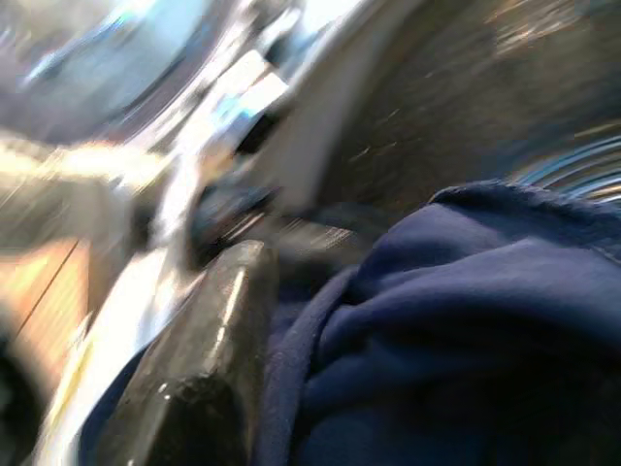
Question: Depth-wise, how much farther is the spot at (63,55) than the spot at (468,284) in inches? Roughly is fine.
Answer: 9 in.

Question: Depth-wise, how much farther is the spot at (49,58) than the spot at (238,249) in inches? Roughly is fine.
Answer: 9 in.

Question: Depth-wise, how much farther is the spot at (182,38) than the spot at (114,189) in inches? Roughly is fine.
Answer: 5 in.

